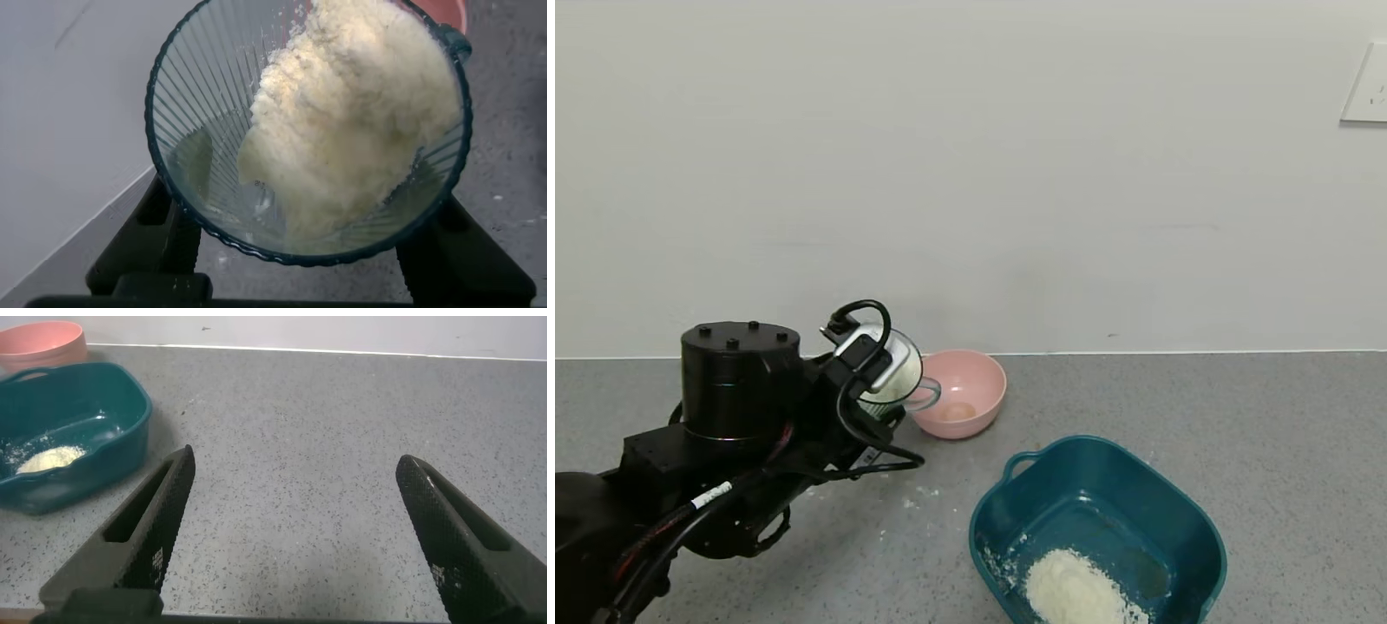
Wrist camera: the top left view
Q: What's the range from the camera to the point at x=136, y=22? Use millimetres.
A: 323 millimetres.
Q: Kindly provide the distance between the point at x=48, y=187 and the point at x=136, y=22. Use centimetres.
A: 35.3 centimetres.
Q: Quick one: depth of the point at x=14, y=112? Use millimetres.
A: 360 millimetres.
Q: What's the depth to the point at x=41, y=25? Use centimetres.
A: 29.7 centimetres.
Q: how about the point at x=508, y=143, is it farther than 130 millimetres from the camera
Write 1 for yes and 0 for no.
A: 1
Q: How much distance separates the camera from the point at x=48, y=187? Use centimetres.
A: 48.0 centimetres.
